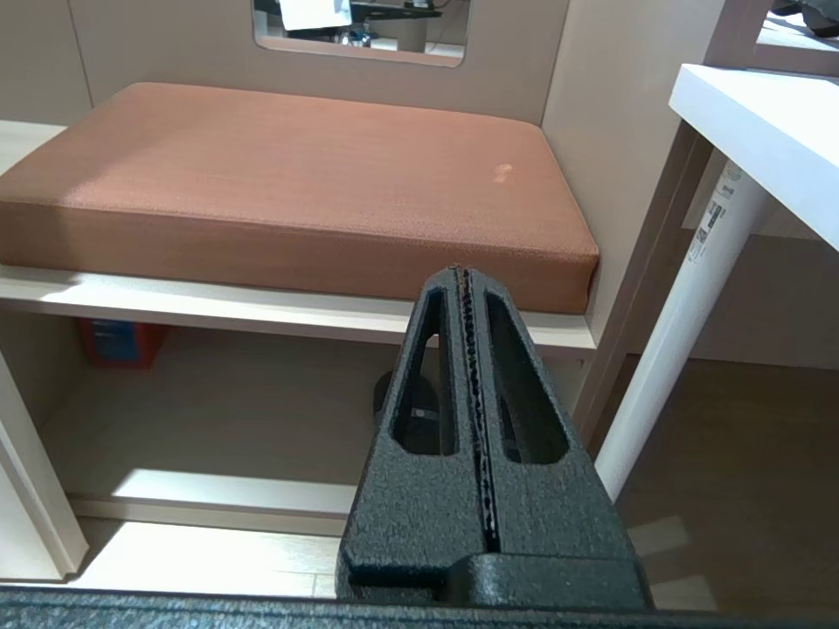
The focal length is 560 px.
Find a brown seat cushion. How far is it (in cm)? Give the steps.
Location: (207, 184)
Endpoints: (13, 167), (581, 217)
Size in the image = sqrt((581 - 13)**2 + (217 - 167)**2) = 570 px
True size ~ 65.8 cm
Depth = focal length * true size / size in the image = 560 * 65.8 / 570 = 64.6 cm
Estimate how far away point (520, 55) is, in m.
0.90
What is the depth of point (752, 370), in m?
1.22
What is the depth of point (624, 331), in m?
0.60
